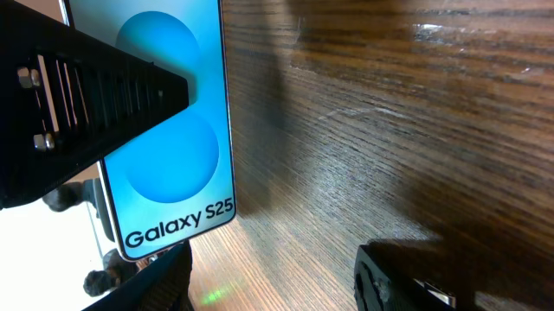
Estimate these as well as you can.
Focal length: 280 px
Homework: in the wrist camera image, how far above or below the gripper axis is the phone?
Target offset 0.004 m up.

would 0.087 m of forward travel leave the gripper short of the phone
No

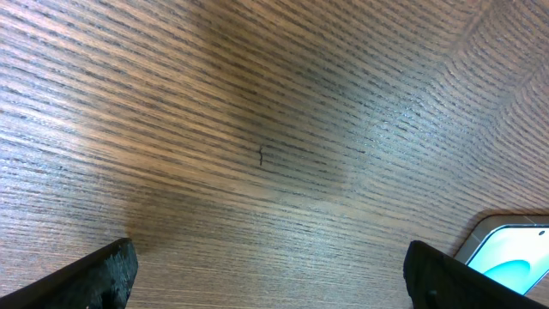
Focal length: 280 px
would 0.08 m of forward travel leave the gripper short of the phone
No

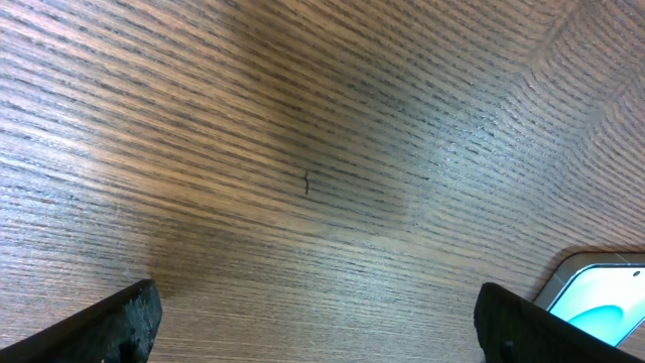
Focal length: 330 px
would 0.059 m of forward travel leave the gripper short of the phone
No

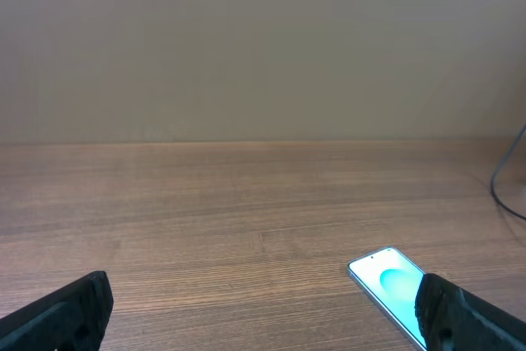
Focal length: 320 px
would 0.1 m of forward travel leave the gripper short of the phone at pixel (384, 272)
Yes

